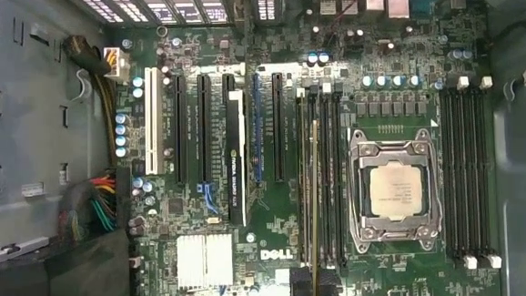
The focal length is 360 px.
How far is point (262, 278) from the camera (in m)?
0.299
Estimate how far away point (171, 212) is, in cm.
29.8
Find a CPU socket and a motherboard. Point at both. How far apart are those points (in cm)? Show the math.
CPU socket: pixel (393, 192), depth ≈ 29.8 cm
Motherboard: pixel (274, 176), depth ≈ 29.9 cm
Offset in the image plane ≈ 9.9 cm
Depth offset = 29.9 − 29.8 = 0.1 cm
Total distance = √(offset in the image plane² + depth offset²) = √(9.9² + 0.1²) = 9.9 cm
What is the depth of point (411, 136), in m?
0.307
